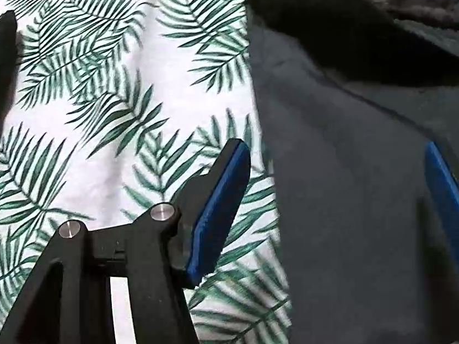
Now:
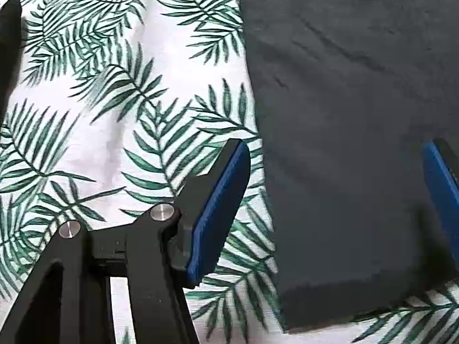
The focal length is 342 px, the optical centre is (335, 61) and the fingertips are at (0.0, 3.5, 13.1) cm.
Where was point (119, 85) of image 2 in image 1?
[118, 115]
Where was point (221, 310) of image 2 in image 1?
out of view
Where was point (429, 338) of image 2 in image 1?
out of view
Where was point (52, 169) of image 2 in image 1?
[50, 204]
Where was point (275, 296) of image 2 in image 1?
out of view
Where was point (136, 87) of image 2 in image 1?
[135, 117]
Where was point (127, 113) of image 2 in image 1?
[125, 145]
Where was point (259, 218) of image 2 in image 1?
[267, 265]
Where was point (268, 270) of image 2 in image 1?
[278, 321]
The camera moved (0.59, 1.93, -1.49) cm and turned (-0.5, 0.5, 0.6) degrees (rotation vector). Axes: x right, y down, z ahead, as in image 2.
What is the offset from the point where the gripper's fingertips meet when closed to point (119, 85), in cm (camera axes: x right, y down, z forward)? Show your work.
Match in image 1: (118, 115)
Lens distortion: too large to triangulate
Depth by eye ≈ 20.5 cm
Right of the camera ≈ -15.2 cm
Down from the camera ≈ 1.6 cm
Offset = (right, down, depth) - fingertips = (-15.2, 1.6, 20.5) - (0.0, 3.5, 13.1) = (-15.2, -1.9, 7.4) cm
Between the fingers? no
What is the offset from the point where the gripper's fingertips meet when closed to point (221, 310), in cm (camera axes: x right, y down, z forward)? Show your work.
Match in image 1: out of view, so can't triangulate
Depth by eye ≈ 12.4 cm
Right of the camera ≈ -5.4 cm
Down from the camera ≈ 11.9 cm
Offset = (right, down, depth) - fingertips = (-5.4, 11.9, 12.4) - (0.0, 3.5, 13.1) = (-5.4, 8.4, -0.7) cm
Between the fingers? no
